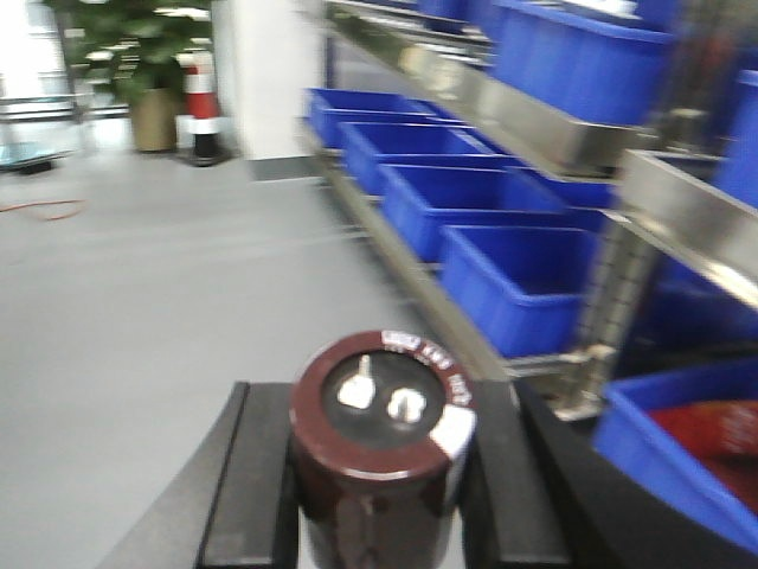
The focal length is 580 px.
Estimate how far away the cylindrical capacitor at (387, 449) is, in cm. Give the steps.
Physical span ≈ 2.8 cm
Edge pixels: (294, 449), (466, 449)
Span in the image = 466 - 294 = 172 px
Depth = focal length × physical span / span in the image = 580 × 2.8 / 172 = 9.4 cm
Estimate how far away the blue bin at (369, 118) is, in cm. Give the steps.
Physical span ≈ 48.7 cm
Edge pixels: (309, 118), (429, 118)
Span in the image = 429 - 309 = 120 px
Depth = focal length × physical span / span in the image = 580 × 48.7 / 120 = 235.4 cm
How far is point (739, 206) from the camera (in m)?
0.713
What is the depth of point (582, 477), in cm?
8.7
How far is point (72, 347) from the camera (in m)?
1.755
